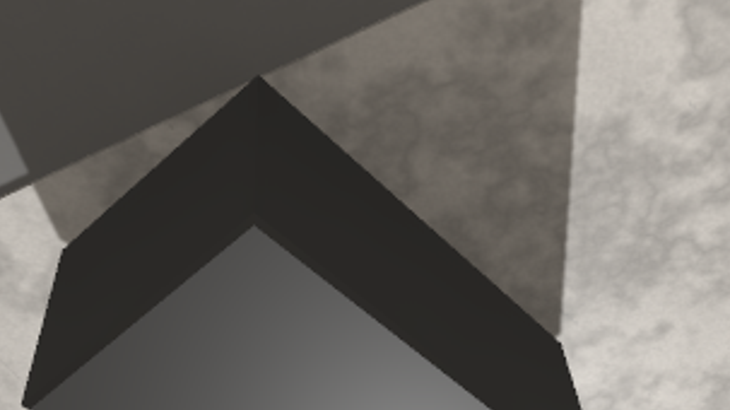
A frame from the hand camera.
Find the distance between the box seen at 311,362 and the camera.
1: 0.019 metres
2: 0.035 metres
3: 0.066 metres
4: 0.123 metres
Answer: 4
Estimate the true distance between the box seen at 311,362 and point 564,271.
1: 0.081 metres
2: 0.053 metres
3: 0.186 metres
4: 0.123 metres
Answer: 2
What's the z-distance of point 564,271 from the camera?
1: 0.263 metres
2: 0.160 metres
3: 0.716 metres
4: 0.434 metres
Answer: 2
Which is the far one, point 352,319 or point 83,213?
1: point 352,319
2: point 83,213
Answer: 2
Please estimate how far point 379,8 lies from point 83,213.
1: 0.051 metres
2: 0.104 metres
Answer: 1
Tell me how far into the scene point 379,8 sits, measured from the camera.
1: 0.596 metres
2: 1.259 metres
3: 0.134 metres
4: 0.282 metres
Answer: 3
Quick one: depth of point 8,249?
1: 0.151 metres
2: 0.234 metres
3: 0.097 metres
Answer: 1
